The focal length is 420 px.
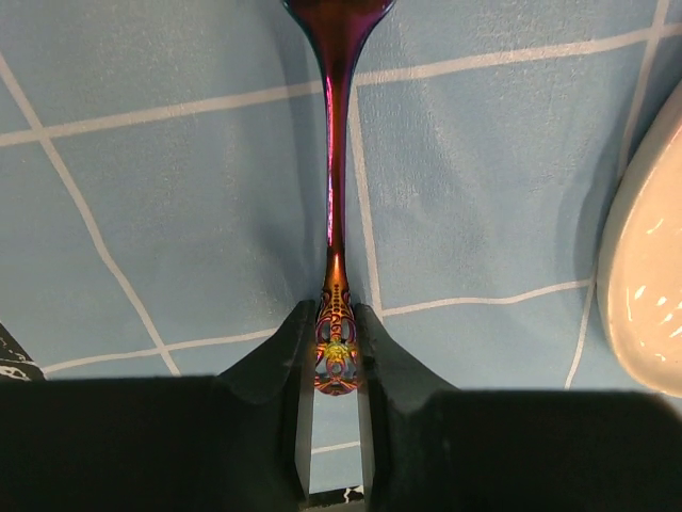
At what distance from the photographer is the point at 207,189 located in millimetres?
120

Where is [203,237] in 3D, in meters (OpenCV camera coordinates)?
(-0.043, -0.007, 0.129)

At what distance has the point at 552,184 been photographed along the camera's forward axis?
0.424ft

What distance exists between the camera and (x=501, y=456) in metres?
0.031

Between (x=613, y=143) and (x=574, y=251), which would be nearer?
(x=613, y=143)

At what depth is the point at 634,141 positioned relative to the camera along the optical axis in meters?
0.124

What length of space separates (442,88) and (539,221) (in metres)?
0.057

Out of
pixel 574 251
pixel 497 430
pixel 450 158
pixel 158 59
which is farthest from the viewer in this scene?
pixel 574 251

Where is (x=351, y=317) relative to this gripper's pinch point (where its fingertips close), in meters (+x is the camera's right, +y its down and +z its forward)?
(0.005, 0.000, -0.012)

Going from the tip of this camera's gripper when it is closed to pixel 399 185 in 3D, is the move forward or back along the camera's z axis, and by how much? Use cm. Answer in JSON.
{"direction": "back", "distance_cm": 2.4}

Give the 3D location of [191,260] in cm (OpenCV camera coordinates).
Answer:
(-4.9, 0.0, 13.3)

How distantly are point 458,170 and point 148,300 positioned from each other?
0.360ft

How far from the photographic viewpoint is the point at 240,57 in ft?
0.332

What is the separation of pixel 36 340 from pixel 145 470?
0.496 ft

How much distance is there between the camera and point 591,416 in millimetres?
33

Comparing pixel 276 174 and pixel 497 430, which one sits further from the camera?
pixel 276 174

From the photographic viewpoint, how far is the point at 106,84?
10.2 cm

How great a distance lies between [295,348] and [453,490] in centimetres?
6.4

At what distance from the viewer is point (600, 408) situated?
0.033 m

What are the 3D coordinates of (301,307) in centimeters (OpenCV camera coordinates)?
(-1.4, 1.6, 13.6)

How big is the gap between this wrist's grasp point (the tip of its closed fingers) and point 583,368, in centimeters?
11.8

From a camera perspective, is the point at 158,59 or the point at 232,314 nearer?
the point at 158,59

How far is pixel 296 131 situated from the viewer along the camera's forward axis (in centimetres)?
11.3

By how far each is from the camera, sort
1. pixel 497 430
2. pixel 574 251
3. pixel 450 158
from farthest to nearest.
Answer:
pixel 574 251
pixel 450 158
pixel 497 430

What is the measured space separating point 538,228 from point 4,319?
0.183 metres

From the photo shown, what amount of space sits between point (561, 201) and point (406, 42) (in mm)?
72

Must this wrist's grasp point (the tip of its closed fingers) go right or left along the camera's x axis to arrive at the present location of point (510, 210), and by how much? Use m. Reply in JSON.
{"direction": "right", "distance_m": 0.056}
